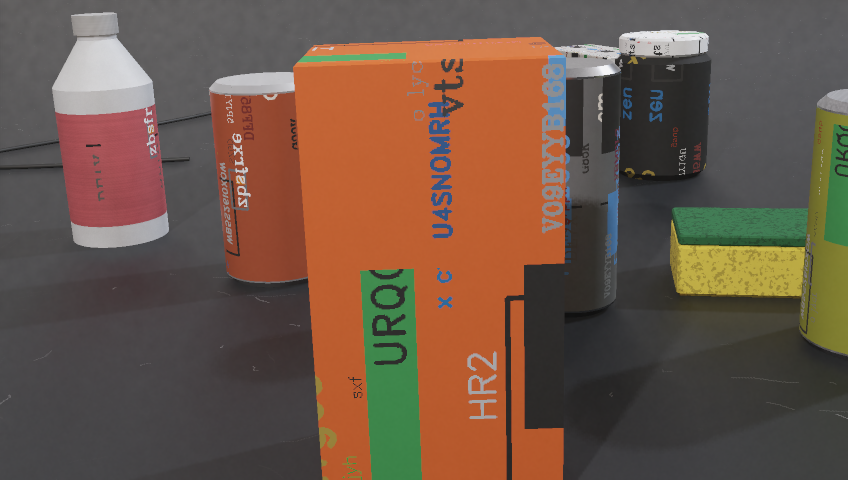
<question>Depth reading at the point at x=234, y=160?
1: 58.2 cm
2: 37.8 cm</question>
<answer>1</answer>
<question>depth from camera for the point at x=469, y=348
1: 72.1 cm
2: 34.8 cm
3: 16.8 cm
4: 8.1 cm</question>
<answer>2</answer>
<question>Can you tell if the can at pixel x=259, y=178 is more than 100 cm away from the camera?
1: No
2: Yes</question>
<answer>1</answer>
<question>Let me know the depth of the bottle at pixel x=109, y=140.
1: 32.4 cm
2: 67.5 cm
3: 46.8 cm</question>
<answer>2</answer>
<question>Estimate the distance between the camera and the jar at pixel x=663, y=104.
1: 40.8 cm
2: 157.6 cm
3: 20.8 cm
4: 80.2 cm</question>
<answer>4</answer>
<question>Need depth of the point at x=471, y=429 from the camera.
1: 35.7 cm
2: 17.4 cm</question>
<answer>1</answer>
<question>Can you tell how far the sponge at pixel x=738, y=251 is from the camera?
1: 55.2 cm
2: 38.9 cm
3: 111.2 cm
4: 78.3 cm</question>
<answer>1</answer>
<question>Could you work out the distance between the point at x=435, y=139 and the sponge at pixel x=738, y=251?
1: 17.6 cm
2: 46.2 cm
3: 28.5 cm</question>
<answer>3</answer>
